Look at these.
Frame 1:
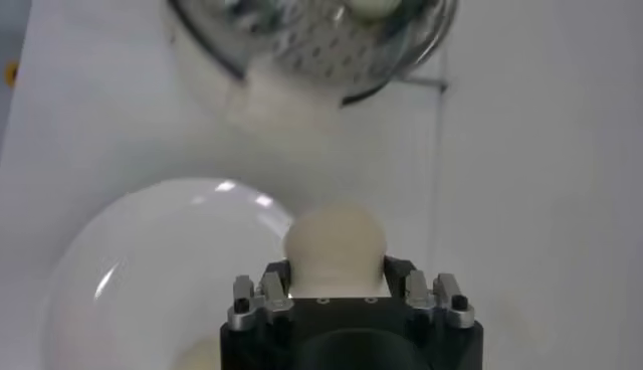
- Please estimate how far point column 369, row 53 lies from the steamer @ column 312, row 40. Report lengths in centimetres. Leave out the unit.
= 7.0
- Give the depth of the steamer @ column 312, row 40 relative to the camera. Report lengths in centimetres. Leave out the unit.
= 34.3
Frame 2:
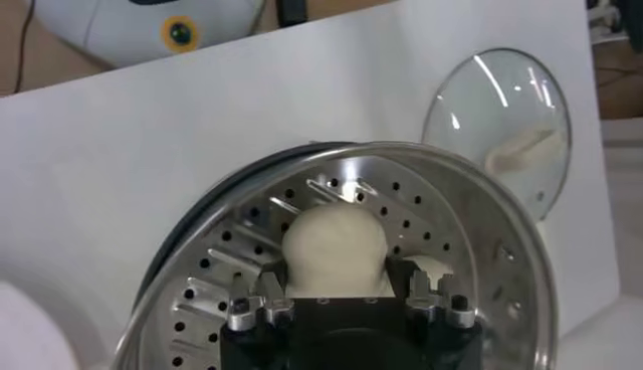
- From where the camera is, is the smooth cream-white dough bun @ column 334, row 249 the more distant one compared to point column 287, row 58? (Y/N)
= N.
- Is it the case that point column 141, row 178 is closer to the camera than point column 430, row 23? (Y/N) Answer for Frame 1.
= N.
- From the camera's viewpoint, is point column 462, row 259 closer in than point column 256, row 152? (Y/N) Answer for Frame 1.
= N.
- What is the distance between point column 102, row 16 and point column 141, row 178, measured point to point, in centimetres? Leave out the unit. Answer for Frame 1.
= 20.0
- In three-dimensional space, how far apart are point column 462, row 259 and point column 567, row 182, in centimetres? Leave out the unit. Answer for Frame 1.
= 34.8
